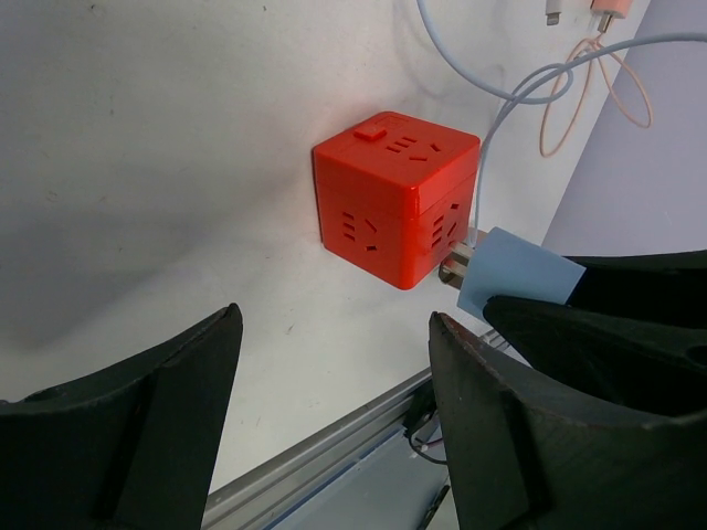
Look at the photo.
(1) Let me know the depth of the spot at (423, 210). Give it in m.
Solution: 0.183 meters
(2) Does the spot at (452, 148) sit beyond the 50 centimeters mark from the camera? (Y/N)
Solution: N
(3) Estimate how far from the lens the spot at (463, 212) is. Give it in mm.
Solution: 220 millimeters
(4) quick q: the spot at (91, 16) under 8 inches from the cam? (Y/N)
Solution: Y
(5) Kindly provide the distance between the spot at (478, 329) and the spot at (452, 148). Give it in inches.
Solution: 17.6 inches
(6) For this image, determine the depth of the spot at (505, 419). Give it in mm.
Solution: 75 millimeters
